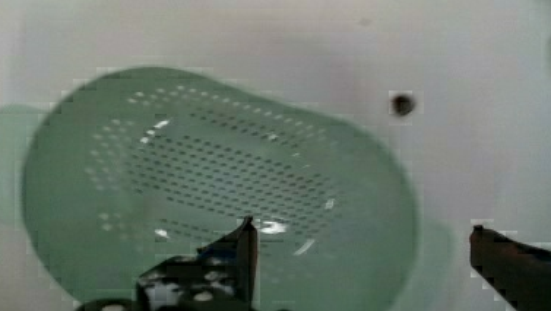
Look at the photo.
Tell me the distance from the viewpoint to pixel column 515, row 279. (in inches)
5.5
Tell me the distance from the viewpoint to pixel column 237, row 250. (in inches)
5.1
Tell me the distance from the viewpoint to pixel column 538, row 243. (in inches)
12.9
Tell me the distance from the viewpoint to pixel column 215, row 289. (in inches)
4.2
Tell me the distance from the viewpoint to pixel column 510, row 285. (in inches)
5.6
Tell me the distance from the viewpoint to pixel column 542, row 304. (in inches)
5.0
